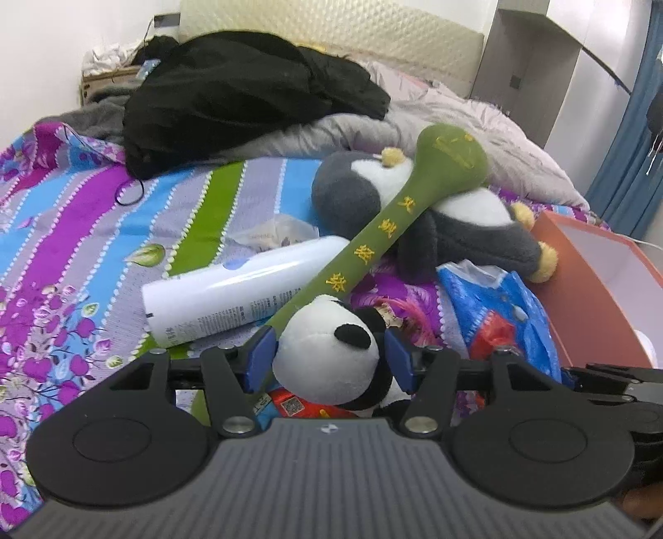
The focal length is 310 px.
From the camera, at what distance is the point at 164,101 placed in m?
0.403

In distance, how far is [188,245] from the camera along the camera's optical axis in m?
0.333

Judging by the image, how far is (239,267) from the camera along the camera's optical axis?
10.47 inches

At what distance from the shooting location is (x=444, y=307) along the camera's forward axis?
34.6 centimetres

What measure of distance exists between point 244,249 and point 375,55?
1.707 meters

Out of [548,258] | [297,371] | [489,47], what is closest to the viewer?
[297,371]

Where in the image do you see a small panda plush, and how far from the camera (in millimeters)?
[332, 353], 138 millimeters

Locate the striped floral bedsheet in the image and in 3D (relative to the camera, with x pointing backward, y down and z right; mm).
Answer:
(83, 249), at (-292, -14, -303)

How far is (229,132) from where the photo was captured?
1.477 ft

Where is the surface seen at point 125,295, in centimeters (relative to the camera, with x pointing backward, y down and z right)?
(-26.3, 3.5, -20.7)

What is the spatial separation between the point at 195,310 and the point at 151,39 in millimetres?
1819

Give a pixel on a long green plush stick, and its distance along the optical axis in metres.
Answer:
(385, 224), 0.289 metres

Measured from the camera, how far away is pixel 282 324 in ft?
0.758

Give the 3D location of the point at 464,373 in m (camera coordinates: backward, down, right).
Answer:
(-0.090, 0.036, 0.044)

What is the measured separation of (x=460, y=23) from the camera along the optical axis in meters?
1.408

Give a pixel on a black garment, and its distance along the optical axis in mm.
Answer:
[240, 95], 417 mm

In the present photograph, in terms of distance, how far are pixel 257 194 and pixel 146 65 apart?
1.372 meters

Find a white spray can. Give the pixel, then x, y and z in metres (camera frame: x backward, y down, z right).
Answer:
[240, 290], at (-0.255, 0.025, -0.075)

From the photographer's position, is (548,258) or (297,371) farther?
(548,258)

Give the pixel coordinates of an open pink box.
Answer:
[597,282]

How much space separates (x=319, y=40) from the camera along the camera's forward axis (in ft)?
4.741

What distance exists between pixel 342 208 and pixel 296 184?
14.5 cm
